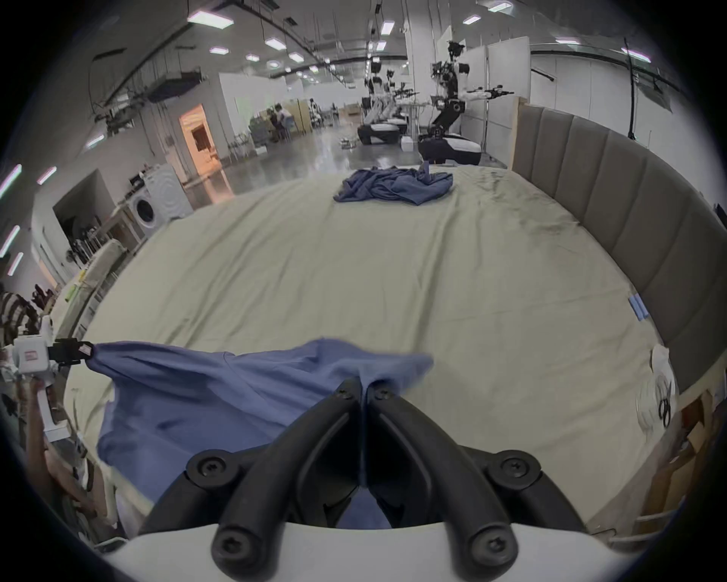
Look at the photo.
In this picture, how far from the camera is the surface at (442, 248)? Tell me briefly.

Somewhere near 40.8 cm.

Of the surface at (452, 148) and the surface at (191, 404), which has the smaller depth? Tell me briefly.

The surface at (191, 404), by the look of it.

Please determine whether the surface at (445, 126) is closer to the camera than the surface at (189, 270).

no

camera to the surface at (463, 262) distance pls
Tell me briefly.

Close to 37.7 cm.

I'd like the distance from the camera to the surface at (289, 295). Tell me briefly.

The depth is 36.8 cm.

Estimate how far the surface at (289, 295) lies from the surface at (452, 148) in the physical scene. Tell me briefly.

Just about 230.3 cm.

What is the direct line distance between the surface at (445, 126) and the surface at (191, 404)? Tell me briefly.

Looks like 274.2 cm.

